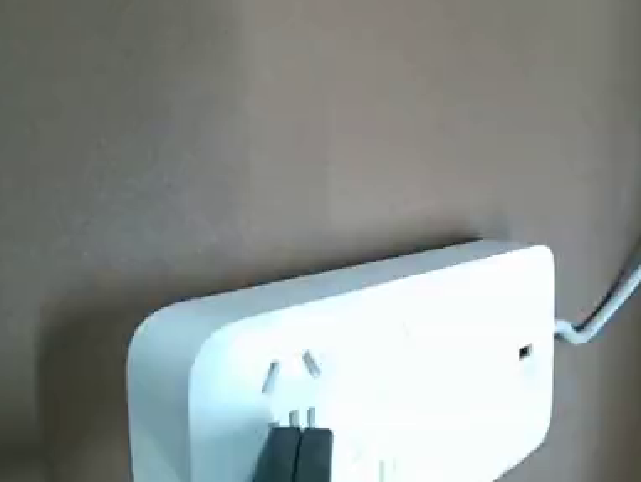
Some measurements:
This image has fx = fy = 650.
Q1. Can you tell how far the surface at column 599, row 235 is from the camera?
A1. Looks like 387 mm.

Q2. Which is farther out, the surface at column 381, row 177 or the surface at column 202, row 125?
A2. The surface at column 381, row 177 is the more distant one.

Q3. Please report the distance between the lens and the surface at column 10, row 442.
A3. Roughly 139 mm.

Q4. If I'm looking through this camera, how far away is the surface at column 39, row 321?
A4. Estimated at 142 mm.

